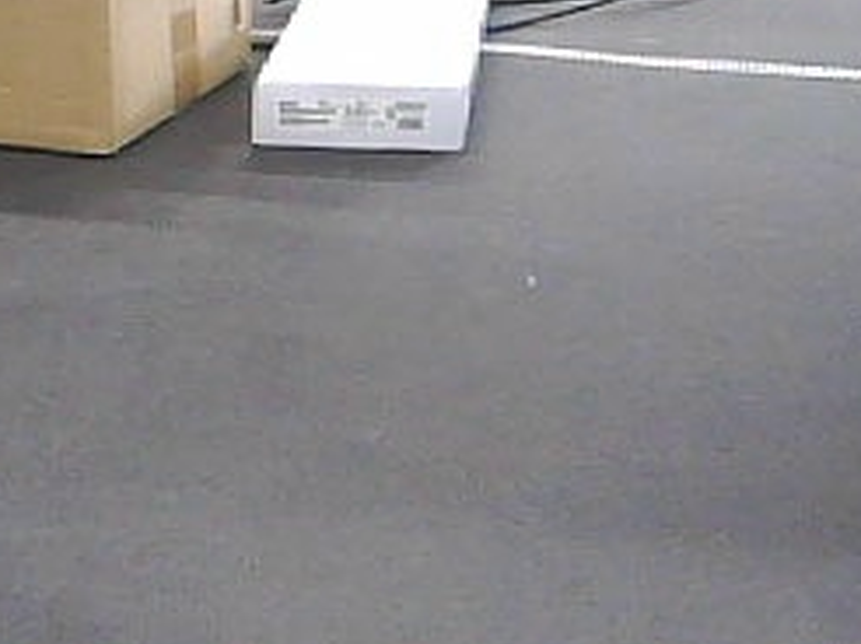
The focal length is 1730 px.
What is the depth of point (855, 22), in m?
1.44
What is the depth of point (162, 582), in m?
0.65
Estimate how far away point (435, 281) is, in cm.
92.7
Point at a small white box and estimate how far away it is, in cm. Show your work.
Pixel: (376, 61)
Endpoints: (287, 30), (479, 37)
Apparent span = √((479 − 287)² + (37 − 30)²) = 192 px
Real span ≈ 13.7 cm
Distance from the camera = focal length × real span ÷ apparent span = 1730 × 13.7 ÷ 192 = 123.4 cm
